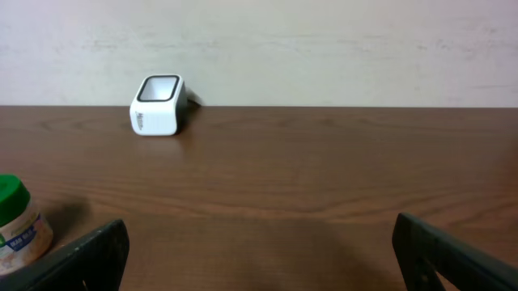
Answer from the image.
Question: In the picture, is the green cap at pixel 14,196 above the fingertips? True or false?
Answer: True

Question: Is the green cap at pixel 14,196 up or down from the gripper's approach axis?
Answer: Down

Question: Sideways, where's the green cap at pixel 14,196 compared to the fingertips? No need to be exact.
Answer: Left by 9 in

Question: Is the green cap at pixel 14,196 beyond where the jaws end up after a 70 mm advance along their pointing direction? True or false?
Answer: True

